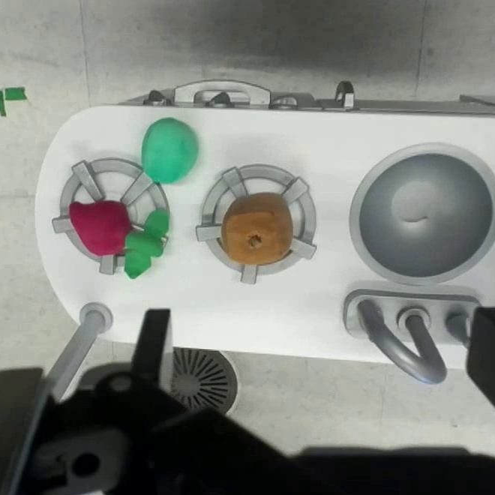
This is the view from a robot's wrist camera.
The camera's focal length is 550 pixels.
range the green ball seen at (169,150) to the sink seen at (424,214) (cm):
29.7
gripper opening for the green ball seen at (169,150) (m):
0.062
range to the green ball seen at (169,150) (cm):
56.7
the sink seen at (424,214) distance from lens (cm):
62.7
